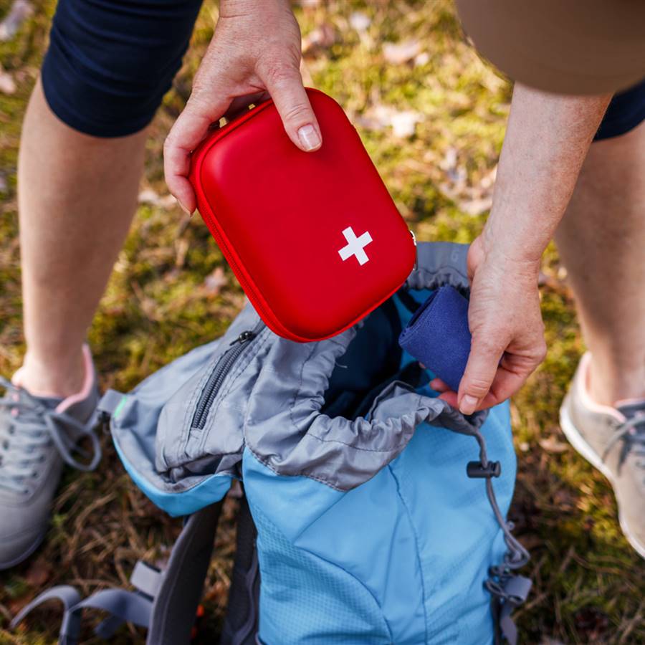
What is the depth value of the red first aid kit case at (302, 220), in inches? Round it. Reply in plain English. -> It's roughly 29 in from the lens.
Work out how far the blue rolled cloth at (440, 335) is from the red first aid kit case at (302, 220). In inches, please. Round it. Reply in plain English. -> Roughly 5 in in a straight line.
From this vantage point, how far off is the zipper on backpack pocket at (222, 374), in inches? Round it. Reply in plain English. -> Its depth is about 32 in.
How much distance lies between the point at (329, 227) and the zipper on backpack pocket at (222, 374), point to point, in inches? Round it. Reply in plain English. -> About 6 in.
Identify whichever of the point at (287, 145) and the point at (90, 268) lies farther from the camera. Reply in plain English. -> The point at (90, 268).
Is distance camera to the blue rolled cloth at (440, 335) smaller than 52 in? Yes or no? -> yes
